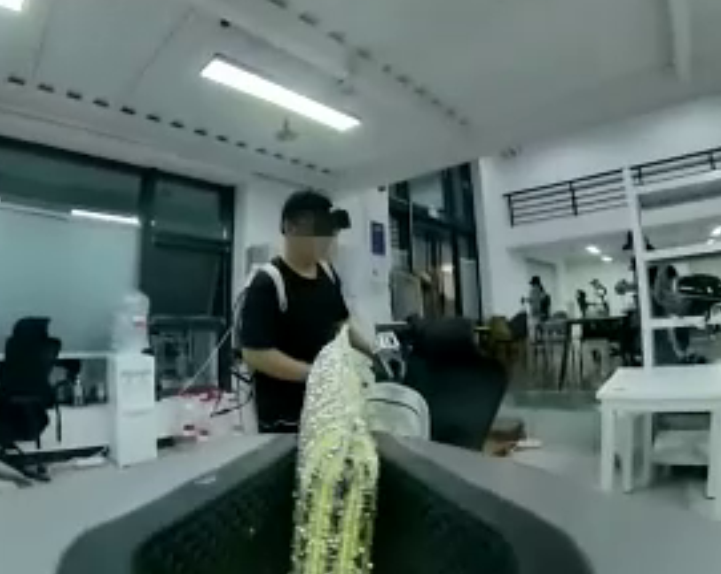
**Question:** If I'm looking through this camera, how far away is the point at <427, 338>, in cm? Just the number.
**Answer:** 175.5

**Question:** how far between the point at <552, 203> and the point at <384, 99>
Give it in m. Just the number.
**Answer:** 5.045

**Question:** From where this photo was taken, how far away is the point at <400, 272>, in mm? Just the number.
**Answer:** 6136

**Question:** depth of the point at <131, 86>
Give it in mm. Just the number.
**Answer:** 2814

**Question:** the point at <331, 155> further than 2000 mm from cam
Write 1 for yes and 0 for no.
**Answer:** 1

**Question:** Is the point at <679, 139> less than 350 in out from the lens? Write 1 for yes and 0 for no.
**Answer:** 1

